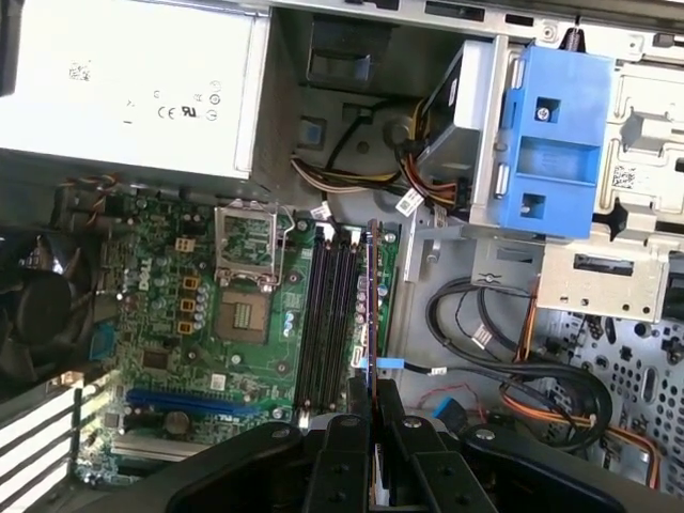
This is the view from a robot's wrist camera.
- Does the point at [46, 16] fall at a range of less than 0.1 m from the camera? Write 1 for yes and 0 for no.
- 0
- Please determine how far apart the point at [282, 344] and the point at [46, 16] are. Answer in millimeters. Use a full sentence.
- Measured point to point, the point at [282, 344] and the point at [46, 16] are 255 mm apart.
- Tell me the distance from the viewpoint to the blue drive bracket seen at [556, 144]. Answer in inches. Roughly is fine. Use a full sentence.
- Relative to the camera, the blue drive bracket seen at [556, 144] sits at a depth of 8 in.
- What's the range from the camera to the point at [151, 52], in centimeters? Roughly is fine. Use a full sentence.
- Seen from the camera, the point at [151, 52] lies at a depth of 20 cm.
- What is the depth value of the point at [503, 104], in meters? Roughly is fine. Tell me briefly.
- The depth of the point at [503, 104] is 0.19 m.
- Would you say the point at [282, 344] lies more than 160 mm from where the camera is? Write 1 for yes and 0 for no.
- 1
